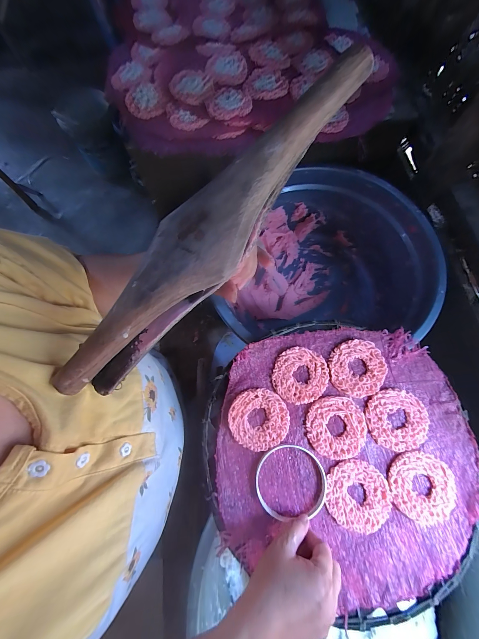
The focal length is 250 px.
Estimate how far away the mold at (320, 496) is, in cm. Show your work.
Edge pixels: (287, 444), (287, 522)
Real size ≈ 10.0 cm
Size in the image = 522 - 444 = 78 px
Distance = focal length × real size / size in the image = 250 × 10.0 / 78 = 32.1 cm
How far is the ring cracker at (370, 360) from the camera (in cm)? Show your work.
Edge pixels: (328, 368), (387, 368)
Real size ≈ 8.5 cm
Size in the image = 387 - 328 = 59 px
Distance = focal length × real size / size in the image = 250 × 8.5 / 59 = 36.0 cm
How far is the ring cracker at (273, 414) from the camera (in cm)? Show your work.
Edge pixels: (258, 388), (258, 451)
Real size ≈ 8.7 cm
Size in the image = 451 - 388 = 63 px
Distance = focal length × real size / size in the image = 250 × 8.7 / 63 = 34.5 cm
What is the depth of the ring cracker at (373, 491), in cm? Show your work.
Edge pixels: (358, 459), (358, 533)
Real size ≈ 9.4 cm
Size in the image = 533 - 459 = 74 px
Distance = focal length × real size / size in the image = 250 × 9.4 / 74 = 31.8 cm
